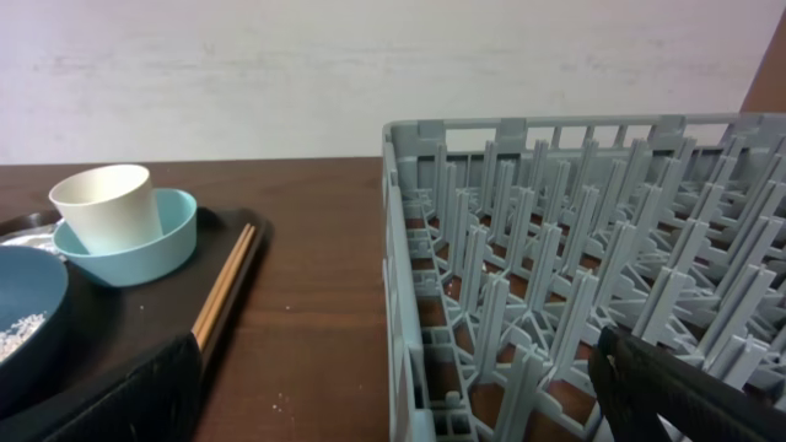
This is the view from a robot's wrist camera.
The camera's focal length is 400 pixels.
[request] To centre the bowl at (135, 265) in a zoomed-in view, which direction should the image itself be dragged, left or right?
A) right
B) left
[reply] A) right
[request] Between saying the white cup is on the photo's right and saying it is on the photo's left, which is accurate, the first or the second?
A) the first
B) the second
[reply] B) the second
